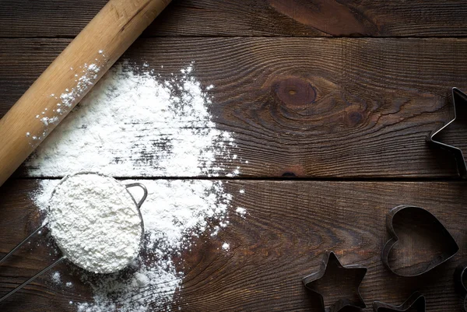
Quick one: depth of the metal cookie cutter at (433, 224)?
Roughly 60.9 cm
Check whether the flour in sieve at (95, 222) measures more than 6 cm from side to side. Return a boolean.
True
The metal cookie cutter at (433, 224): how wide?
Roughly 7.2 cm
